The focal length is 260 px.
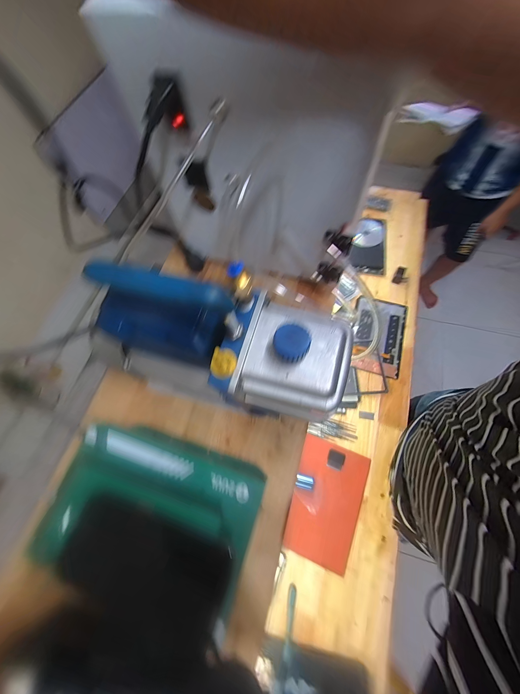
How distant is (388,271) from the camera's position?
77.1cm

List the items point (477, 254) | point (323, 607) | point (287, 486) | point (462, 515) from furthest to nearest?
point (477, 254)
point (323, 607)
point (287, 486)
point (462, 515)

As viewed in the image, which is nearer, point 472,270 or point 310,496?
point 310,496

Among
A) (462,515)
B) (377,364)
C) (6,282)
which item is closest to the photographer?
(462,515)

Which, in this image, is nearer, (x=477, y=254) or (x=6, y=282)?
(x=6, y=282)

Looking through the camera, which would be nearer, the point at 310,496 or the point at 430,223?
the point at 310,496

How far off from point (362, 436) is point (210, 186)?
23.35 inches

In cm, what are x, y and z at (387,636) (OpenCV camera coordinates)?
(23.1, 52.6, 47.5)

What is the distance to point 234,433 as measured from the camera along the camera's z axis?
1.253 feet

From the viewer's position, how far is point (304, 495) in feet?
1.879

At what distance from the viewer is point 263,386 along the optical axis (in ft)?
0.871

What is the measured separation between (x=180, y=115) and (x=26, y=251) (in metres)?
1.099

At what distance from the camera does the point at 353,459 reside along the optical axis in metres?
0.601

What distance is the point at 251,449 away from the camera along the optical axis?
14.58 inches

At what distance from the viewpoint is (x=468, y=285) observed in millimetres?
1331

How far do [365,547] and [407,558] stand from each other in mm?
142

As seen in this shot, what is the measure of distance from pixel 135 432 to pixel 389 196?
94.0cm

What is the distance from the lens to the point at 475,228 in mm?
952

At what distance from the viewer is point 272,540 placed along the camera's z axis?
0.330 metres

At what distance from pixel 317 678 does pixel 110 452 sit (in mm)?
547

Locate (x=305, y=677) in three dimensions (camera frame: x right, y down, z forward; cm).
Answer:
(7.9, 56.8, 44.9)

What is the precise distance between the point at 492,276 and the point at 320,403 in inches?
60.39

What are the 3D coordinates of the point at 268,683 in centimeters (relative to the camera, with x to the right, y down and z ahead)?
(1.4, 55.9, 43.5)
